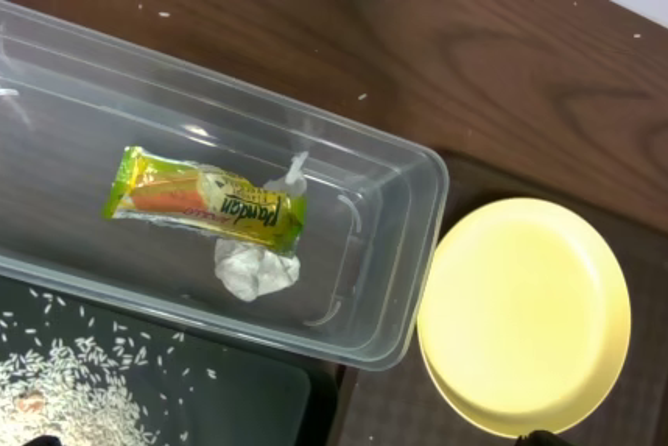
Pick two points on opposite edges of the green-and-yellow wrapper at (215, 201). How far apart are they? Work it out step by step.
Real span ≈ 13.2 cm
Endpoints: (115, 180), (304, 220)
Apparent span = √((304 − 115)² + (220 − 180)²) = 193 px
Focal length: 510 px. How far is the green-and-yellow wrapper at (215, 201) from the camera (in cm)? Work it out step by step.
Depth = focal length × real span / apparent span = 510 × 13.2 / 193 = 34.9 cm
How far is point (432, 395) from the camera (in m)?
0.40
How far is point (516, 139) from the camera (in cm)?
42.2
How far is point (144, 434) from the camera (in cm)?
35.7
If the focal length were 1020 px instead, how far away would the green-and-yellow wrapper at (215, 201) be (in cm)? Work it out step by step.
Depth = focal length × real span / apparent span = 1020 × 13.2 / 193 = 69.8 cm
